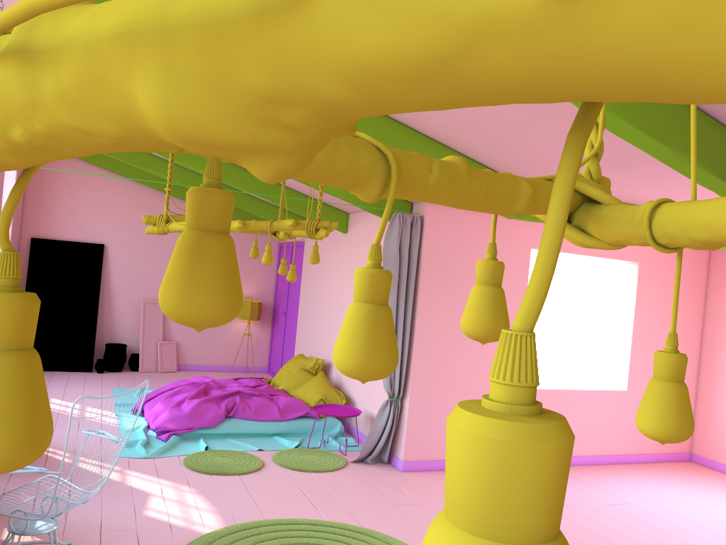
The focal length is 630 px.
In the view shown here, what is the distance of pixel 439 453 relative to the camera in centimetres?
696

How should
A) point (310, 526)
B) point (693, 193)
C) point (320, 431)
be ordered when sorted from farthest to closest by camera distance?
1. point (320, 431)
2. point (310, 526)
3. point (693, 193)

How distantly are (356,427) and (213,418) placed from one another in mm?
1704

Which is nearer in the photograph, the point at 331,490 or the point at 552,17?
the point at 552,17

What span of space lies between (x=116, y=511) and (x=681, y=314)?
23.3ft

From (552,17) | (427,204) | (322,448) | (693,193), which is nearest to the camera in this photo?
(552,17)

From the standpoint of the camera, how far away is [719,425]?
8099 mm

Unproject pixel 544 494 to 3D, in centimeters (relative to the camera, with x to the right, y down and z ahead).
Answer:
(8, 9, 27)

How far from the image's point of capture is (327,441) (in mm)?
7674

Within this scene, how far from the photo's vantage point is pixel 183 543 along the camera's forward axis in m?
4.58

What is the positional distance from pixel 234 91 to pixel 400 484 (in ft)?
21.1

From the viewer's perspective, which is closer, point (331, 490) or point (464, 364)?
point (331, 490)

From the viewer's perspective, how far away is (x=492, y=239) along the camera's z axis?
1.31 meters

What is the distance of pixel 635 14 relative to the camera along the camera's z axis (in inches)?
8.4

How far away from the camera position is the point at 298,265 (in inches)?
436

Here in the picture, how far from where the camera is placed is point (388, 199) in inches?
37.5

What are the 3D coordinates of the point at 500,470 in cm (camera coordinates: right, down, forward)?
(6, 8, 27)

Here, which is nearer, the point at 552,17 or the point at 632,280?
the point at 552,17

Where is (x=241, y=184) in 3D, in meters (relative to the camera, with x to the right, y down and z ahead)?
(-1.61, -1.26, 8.33)

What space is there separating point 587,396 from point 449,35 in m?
8.10

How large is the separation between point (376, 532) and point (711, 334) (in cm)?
574

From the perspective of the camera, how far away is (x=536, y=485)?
271mm

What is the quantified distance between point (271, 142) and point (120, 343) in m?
11.8
